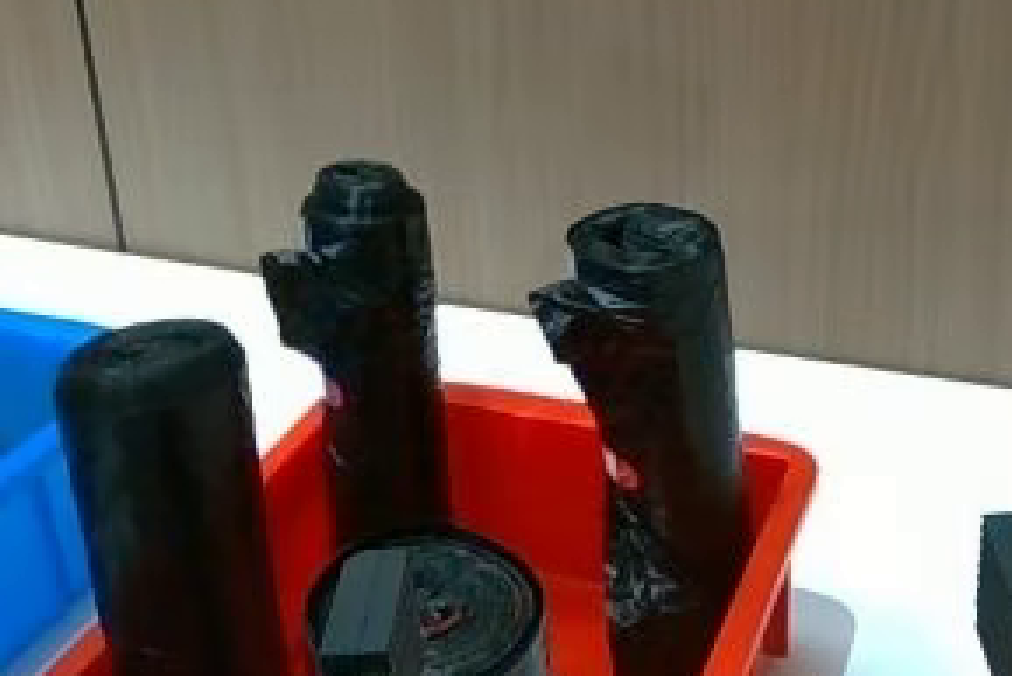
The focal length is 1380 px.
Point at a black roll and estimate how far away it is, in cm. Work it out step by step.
Location: (155, 404)
Endpoints: (101, 618), (274, 593)
Span in pixels = √((274 - 101)² + (618 - 593)²) = 175 px
Real span ≈ 4.2 cm
Depth = focal length · real span / span in pixels = 1380 · 4.2 / 175 = 33.1 cm
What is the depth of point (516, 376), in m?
0.652
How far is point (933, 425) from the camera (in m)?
0.612
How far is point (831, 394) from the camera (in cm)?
63.4
